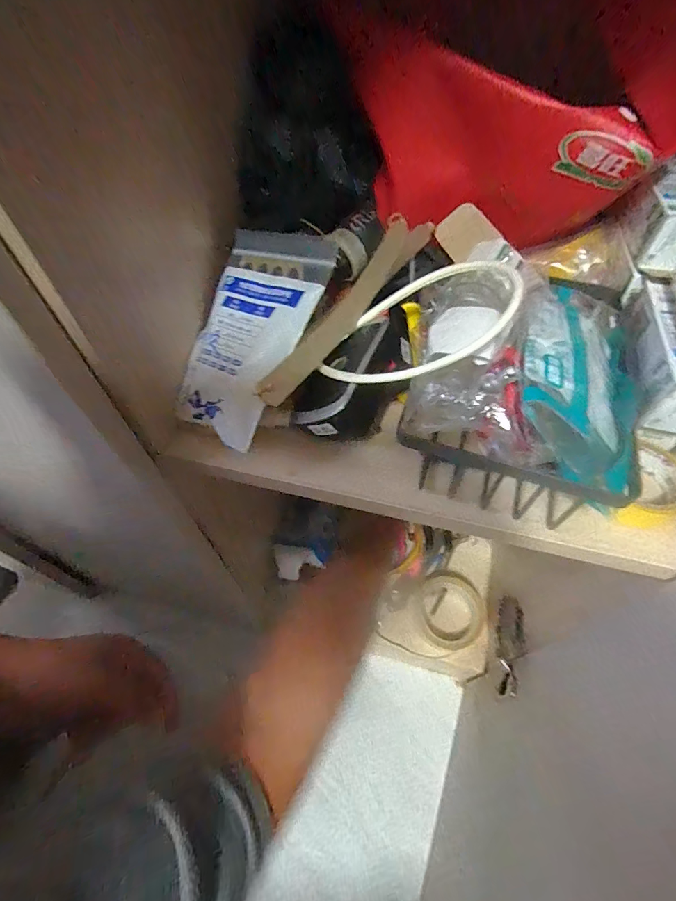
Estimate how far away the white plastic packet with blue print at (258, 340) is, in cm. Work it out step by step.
Edge pixels: (304, 234), (224, 445)
Actual size ≈ 15.0 cm
Size in the image = √((304 - 224)² + (445 - 234)²) = 226 px
Focal length ≈ 390 px
Distance = focal length · actual size / size in the image = 390 · 15.0 / 226 = 25.9 cm
